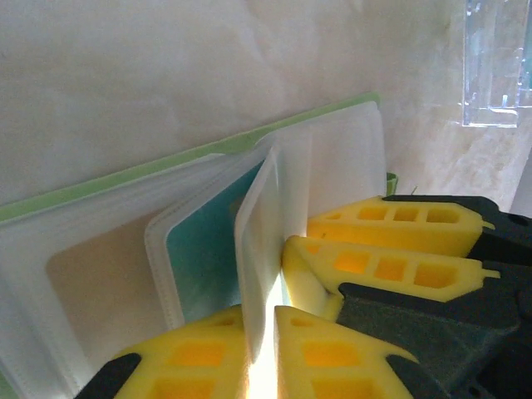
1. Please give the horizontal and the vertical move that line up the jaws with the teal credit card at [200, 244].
Left 1.7 centimetres / up 2.1 centimetres.
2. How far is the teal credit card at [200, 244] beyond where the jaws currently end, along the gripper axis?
Approximately 0.7 centimetres.
